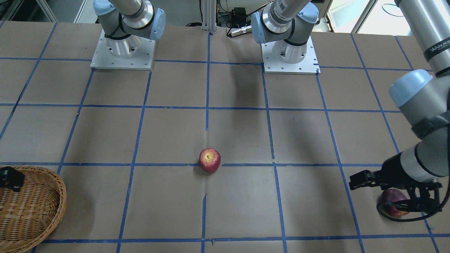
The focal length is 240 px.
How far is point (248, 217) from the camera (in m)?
0.771
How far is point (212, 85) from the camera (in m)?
1.030
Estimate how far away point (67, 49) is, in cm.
109.0
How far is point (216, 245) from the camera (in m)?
0.725
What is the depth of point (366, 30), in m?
2.442
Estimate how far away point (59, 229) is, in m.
0.725
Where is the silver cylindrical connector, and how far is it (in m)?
(245, 29), 1.174 m
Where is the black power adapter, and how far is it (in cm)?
(238, 16), 222.0 cm
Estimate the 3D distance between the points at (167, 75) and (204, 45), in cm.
24.0
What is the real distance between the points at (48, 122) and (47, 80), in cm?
20.5
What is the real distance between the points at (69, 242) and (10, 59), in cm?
84.6
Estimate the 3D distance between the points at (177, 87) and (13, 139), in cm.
60.7
